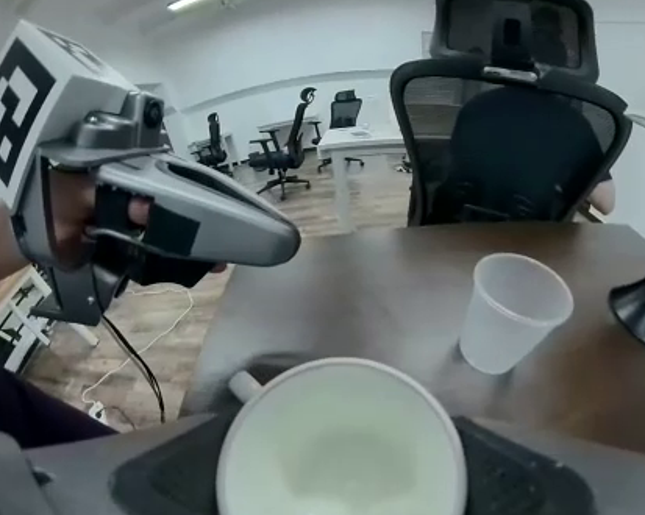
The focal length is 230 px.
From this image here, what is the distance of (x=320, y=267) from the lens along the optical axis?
293 mm

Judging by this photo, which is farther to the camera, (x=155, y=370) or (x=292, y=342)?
(x=155, y=370)

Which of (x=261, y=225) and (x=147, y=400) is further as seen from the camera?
(x=147, y=400)

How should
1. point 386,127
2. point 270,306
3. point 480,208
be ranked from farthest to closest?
point 386,127 > point 480,208 > point 270,306

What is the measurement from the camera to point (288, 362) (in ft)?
0.621

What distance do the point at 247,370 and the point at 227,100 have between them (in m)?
5.009

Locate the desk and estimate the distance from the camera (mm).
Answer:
[370,297], 239 mm

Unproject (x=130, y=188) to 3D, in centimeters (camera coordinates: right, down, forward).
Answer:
(-8.4, -3.4, 9.0)

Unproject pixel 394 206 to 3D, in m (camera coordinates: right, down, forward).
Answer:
(0.670, -0.492, 2.186)

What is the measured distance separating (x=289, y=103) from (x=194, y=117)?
5.857 ft

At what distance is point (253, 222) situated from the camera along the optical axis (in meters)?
0.117

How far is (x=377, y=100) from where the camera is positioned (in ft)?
12.920

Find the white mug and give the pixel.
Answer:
(342, 500)

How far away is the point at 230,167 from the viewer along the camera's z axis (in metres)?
4.164

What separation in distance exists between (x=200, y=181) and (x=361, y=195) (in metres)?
2.447

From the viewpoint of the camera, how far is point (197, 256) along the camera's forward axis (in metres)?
0.110

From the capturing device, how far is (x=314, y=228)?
6.758ft

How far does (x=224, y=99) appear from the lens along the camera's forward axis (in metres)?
3.855

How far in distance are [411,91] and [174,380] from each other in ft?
4.745
